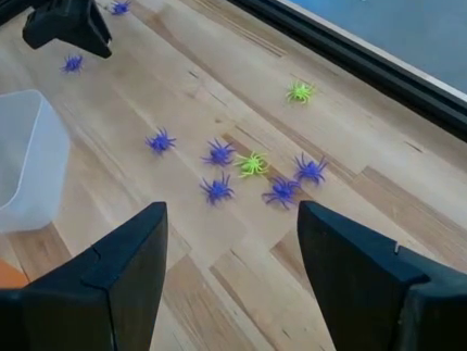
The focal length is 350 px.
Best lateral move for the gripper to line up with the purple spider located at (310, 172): right.
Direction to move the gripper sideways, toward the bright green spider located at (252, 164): right.
